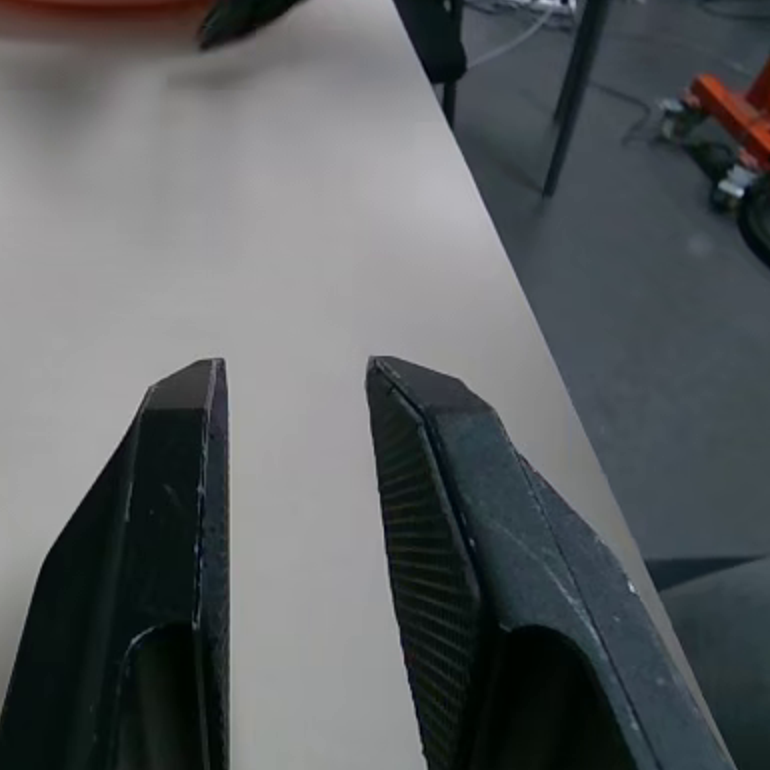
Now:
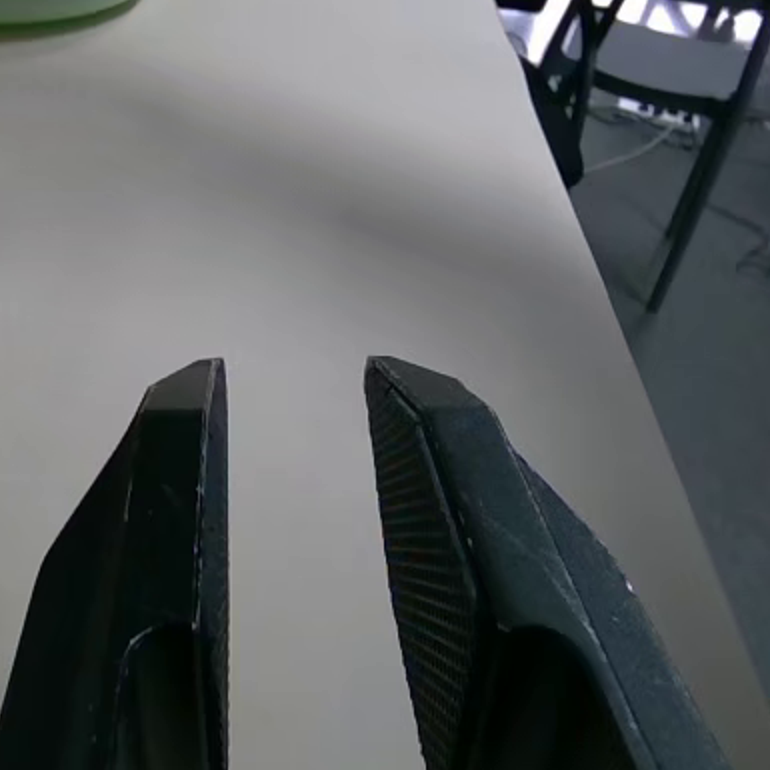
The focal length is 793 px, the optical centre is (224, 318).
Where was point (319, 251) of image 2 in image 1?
[161, 177]
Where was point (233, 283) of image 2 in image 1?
[65, 225]
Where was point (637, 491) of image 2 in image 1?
[516, 393]
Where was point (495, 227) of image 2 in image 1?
[353, 127]
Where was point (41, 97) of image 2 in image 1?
out of view
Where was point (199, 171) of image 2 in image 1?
[24, 104]
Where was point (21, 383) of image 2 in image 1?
out of view
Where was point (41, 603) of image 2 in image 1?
on the gripper
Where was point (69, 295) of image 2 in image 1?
out of view
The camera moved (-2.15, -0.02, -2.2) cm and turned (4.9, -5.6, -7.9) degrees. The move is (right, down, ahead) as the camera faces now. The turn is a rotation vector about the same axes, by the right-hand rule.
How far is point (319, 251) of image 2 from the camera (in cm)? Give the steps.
Same point in image 1: (161, 177)
Lens distortion: small
With the camera's turn undone = (161, 177) rotated by (-4.9, 5.6, 7.9) degrees = (254, 244)
Disparity in x = 254 - 319 = -65 px
Pixels from centre = 254 - 224 = 30 px
Depth = (focal length · move right - pixels from centre · move ahead) / disparity = (793 · (-2.15) - 30 · (-2.2)) / (-65) = (-1704.95 - (-66)) / (-65) = -1638.95 / (-65) = 25.2 cm
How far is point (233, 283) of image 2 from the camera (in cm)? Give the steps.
Same point in image 1: (65, 225)
Lens distortion: small
With the camera's turn undone = (65, 225) rotated by (-4.9, 5.6, 7.9) degrees = (154, 279)
Disparity in x = 154 - 233 = -79 px
Pixels from centre = 154 - 224 = -70 px
Depth = (focal length · move right - pixels from centre · move ahead) / disparity = (793 · (-2.15) - (-70) · (-2.2)) / (-79) = (-1704.95 - 154) / (-79) = -1858.95 / (-79) = 23.5 cm
